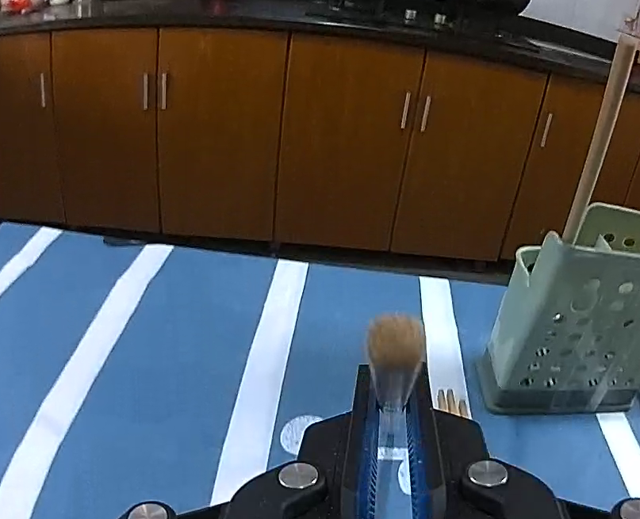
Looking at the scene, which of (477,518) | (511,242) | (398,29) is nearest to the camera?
(477,518)

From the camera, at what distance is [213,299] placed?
403 mm

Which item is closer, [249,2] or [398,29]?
[398,29]

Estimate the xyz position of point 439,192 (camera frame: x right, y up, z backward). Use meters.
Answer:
(0.372, 0.210, -1.492)

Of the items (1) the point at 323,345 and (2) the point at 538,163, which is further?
(2) the point at 538,163

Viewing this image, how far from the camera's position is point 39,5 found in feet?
5.021

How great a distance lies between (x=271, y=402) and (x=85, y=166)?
1.425 m

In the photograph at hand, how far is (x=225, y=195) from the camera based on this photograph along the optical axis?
1.517 metres

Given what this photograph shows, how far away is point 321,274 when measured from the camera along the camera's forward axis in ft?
1.465

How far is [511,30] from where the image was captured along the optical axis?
1.687 m

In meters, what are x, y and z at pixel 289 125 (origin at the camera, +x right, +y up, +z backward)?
(-0.093, 0.387, -1.388)

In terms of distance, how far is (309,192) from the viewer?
4.946 ft

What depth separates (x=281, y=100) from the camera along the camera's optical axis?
134.6cm

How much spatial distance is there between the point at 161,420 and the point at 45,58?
143.4cm

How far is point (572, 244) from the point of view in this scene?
23.9cm

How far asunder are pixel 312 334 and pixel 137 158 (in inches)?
50.06

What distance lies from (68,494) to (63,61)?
56.35 inches

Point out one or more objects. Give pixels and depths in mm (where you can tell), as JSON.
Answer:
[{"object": "wooden chopstick", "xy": [395, 349]}, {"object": "kitchen counter", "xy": [268, 8]}, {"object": "pale green perforated utensil holder", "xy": [593, 329], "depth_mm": 275}]
